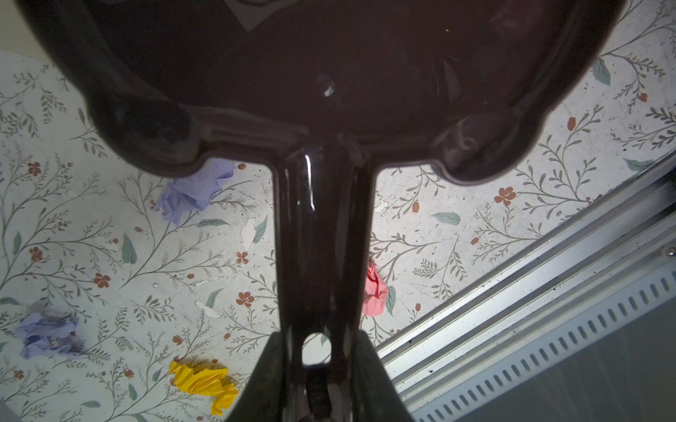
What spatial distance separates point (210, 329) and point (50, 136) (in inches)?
9.86

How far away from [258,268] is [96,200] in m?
0.182

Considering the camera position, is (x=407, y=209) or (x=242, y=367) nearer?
(x=407, y=209)

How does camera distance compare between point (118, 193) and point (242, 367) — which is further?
point (242, 367)

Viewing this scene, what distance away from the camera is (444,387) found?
278 mm

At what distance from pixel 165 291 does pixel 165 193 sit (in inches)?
4.33

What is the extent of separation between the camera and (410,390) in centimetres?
28.1

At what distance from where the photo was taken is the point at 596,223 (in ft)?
0.771

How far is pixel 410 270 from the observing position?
0.252 meters

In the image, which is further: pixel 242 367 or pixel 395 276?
pixel 242 367

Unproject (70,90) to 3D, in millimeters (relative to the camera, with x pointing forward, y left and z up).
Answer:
(228, 238, 108)

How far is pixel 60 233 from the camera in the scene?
0.850 feet

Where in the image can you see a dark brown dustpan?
(330, 72)

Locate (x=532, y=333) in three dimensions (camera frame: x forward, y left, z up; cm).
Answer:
(26.0, -23.6, -12.8)

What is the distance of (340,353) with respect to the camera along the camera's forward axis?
0.079 meters

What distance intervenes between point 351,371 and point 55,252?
360 millimetres

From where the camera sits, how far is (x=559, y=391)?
0.897ft

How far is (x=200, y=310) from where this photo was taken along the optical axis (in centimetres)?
27.1
